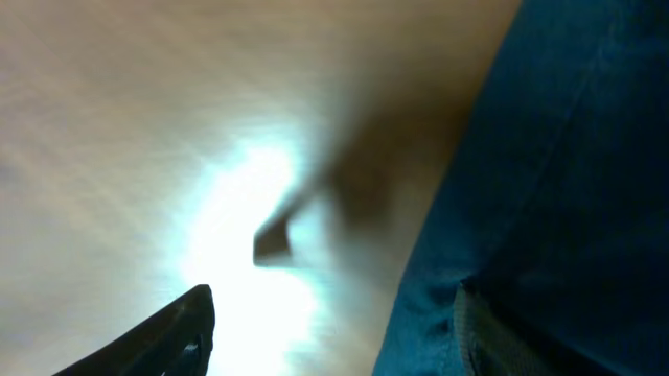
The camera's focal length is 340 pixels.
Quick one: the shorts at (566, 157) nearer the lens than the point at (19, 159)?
yes
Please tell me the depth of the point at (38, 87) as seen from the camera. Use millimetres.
112 mm
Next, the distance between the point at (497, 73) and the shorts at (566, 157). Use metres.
0.025 m
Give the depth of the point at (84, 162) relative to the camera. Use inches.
4.6 in
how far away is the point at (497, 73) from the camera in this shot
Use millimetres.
78 mm
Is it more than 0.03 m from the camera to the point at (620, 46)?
yes
